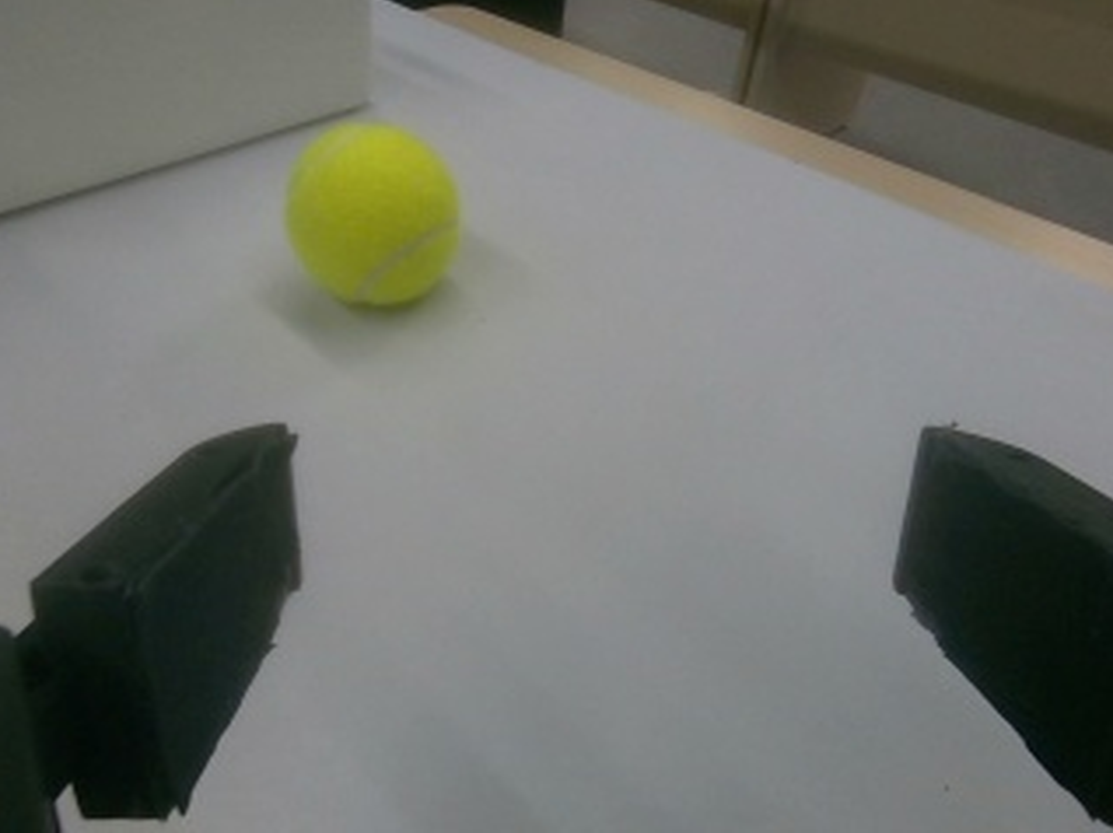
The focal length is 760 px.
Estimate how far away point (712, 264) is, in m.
0.342
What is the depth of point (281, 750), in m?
0.182
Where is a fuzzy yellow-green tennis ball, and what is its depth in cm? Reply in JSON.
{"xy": [372, 194], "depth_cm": 26.2}
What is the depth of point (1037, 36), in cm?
131.4
